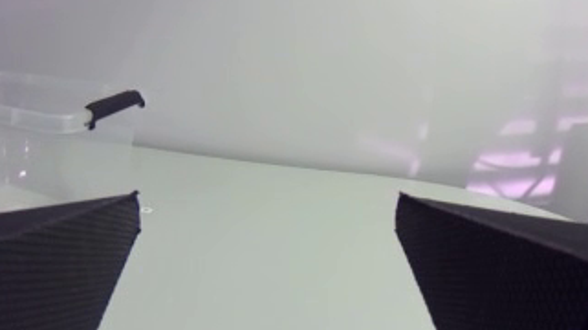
The point at [99, 252] is at a depth of 8.1 cm.
Seen from the camera, of the point at [244, 297] and the point at [337, 136] the further one is the point at [337, 136].
Between the point at [409, 319] and the point at [566, 54], the nearer to the camera turns out to be the point at [409, 319].
In camera coordinates, the point at [229, 184] has a depth of 70.1 cm.
In this image, the depth of the point at [85, 6] is roughly 74.4 cm.
The straight-line distance between the point at [99, 252] and the point at [244, 297] is 36.2 cm.
